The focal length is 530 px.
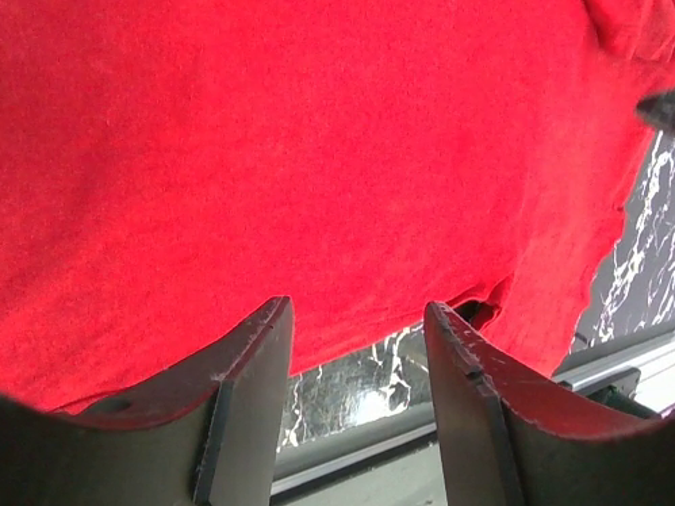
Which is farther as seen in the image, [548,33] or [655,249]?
[655,249]

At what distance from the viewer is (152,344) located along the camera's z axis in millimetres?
251

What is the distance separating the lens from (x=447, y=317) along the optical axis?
128 millimetres

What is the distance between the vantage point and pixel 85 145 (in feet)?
0.677

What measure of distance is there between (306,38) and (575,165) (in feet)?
0.905

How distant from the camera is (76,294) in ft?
0.730

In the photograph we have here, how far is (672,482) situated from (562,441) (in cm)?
1.2

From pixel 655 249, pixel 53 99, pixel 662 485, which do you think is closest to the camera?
pixel 662 485

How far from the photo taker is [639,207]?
1.736 ft

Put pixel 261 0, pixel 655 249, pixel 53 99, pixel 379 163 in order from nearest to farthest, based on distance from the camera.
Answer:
pixel 53 99 → pixel 261 0 → pixel 379 163 → pixel 655 249

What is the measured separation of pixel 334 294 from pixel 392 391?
0.355 ft

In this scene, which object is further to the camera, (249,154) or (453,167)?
(453,167)

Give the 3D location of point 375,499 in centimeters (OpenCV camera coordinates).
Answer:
(2.9, 18.7, 40.1)

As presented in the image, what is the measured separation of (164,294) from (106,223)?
4.3 cm

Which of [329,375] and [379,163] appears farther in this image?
[329,375]

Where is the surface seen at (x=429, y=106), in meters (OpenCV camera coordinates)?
(0.054, -0.086, 0.305)

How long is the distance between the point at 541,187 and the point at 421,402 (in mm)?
190

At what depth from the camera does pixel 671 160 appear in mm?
541

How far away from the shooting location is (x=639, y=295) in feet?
1.981

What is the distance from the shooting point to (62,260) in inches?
8.47

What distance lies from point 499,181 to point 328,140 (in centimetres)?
15.4

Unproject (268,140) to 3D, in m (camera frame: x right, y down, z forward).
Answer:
(-0.032, -0.054, 0.251)

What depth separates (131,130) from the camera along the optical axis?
8.42 inches
